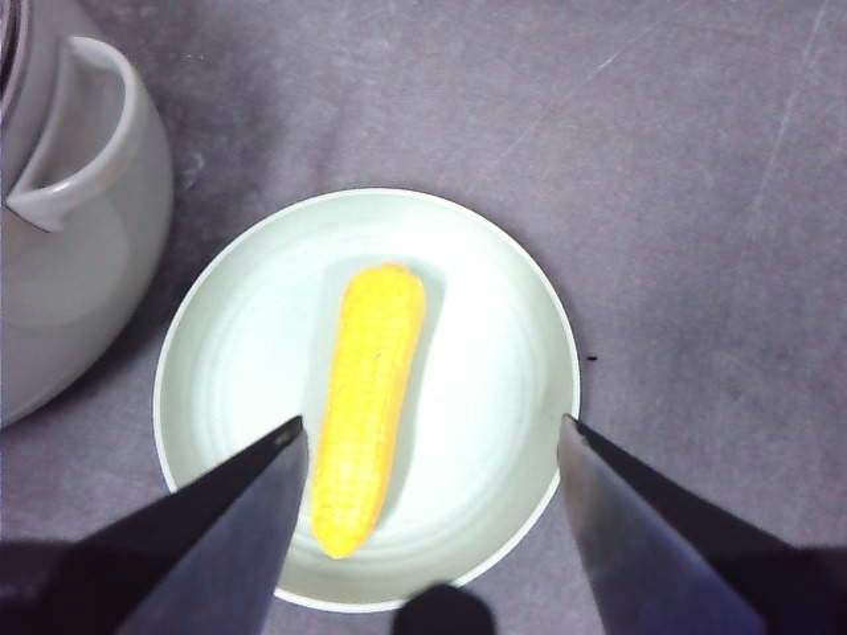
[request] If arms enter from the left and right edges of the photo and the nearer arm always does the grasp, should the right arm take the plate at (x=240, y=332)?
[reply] No.
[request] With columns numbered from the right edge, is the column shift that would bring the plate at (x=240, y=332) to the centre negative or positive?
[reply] Negative.
